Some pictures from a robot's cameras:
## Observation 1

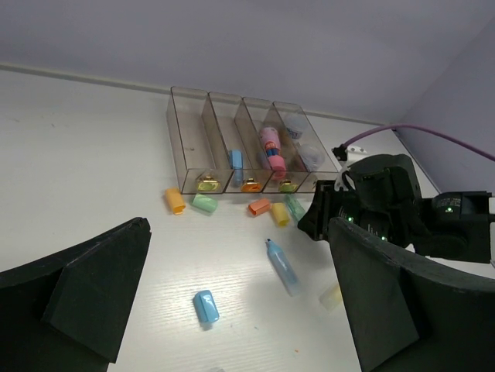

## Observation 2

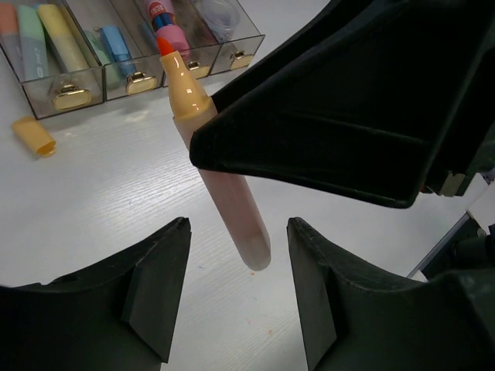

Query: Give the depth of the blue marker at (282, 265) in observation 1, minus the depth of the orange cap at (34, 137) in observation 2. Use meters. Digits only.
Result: 0.18
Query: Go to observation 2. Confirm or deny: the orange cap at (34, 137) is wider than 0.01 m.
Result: yes
